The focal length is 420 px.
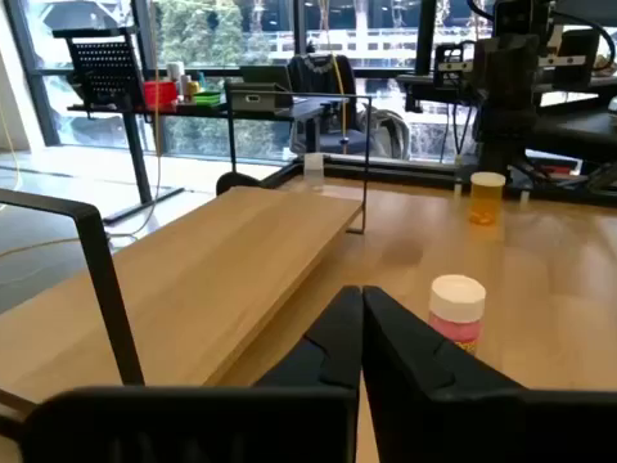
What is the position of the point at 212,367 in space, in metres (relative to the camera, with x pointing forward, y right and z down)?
(0.276, -0.063, 0.090)

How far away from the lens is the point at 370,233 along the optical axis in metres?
0.575

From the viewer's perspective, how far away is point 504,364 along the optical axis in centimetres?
32.3

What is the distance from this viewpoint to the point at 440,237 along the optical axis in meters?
0.548

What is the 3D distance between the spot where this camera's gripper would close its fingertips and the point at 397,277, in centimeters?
36.5

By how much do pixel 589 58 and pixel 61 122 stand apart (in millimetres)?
3874

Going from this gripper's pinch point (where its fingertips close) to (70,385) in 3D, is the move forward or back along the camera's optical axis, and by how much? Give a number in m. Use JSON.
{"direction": "forward", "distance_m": 0.161}

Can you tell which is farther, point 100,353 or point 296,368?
point 100,353

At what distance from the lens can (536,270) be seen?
45.3 cm

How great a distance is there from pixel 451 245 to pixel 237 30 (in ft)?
9.458

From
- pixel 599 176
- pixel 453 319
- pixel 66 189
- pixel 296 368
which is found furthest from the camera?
pixel 66 189

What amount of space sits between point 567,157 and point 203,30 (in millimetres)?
2824

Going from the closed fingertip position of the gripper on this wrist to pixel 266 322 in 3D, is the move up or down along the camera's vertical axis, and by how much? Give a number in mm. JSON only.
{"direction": "down", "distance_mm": 53}

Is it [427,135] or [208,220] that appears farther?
[427,135]

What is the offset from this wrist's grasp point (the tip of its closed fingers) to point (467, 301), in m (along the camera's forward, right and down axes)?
(0.180, 0.098, 0.029)

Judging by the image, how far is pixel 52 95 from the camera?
11.162 feet

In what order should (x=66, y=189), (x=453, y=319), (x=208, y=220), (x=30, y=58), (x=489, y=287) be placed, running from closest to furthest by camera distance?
(x=453, y=319) → (x=489, y=287) → (x=208, y=220) → (x=66, y=189) → (x=30, y=58)

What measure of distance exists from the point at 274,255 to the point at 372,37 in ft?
8.279

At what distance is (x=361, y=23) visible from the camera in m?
2.578

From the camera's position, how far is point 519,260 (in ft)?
1.567

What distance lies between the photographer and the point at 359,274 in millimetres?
473

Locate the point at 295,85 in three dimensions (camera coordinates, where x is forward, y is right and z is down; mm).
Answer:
(2031, -64, -709)

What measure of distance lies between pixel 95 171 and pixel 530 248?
3.040 metres

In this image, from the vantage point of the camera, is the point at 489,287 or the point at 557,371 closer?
the point at 557,371

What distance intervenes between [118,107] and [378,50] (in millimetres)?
1578

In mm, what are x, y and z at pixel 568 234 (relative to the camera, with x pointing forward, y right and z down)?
(530, 342, 4)

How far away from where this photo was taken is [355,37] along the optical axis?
2.617 m
